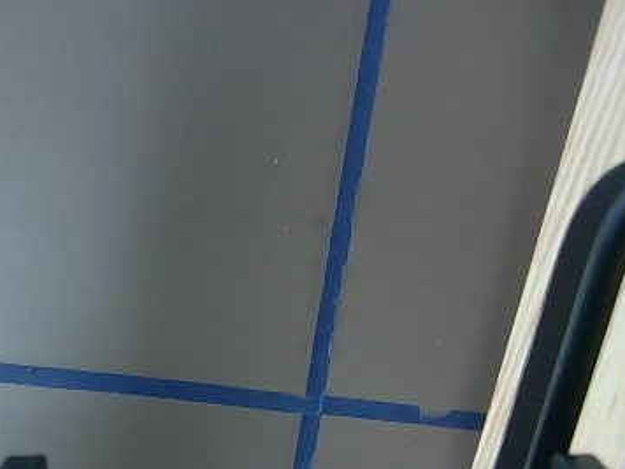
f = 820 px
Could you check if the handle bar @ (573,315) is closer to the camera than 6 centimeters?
No
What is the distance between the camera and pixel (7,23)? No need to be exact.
36 centimeters
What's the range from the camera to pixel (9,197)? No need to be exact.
37 centimeters
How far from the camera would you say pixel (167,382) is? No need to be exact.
40 centimeters
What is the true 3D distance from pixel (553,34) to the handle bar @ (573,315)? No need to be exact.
29 centimeters
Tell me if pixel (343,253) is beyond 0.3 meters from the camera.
Yes
